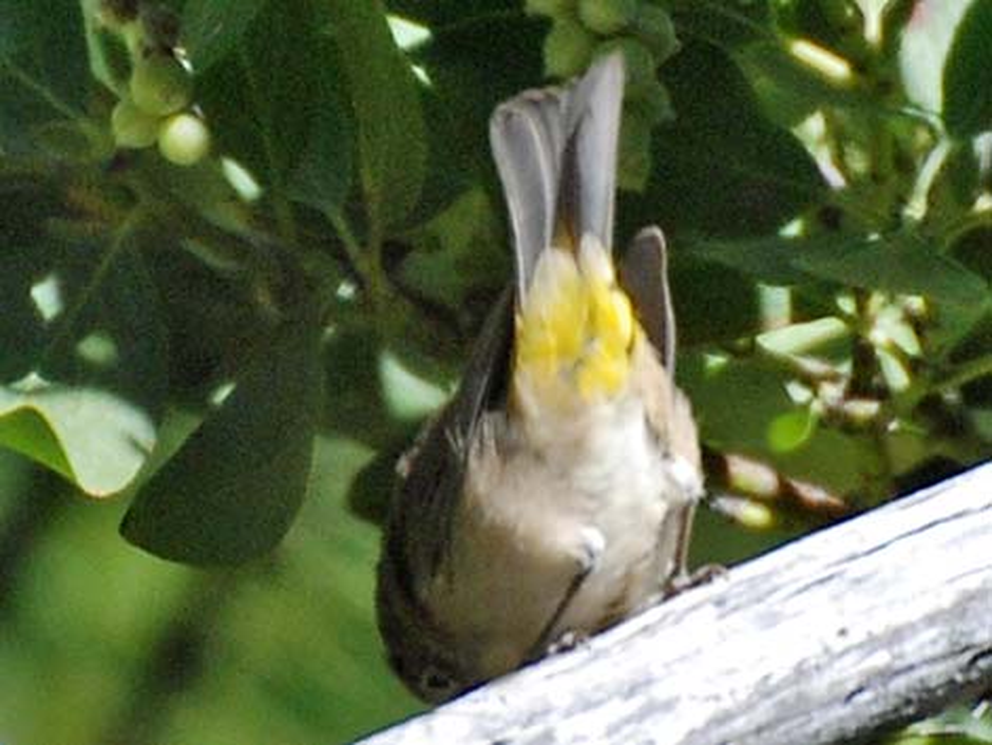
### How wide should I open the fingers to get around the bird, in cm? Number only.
4.4

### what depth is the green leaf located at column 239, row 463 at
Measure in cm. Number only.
70.1

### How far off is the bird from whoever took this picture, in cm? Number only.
73.2

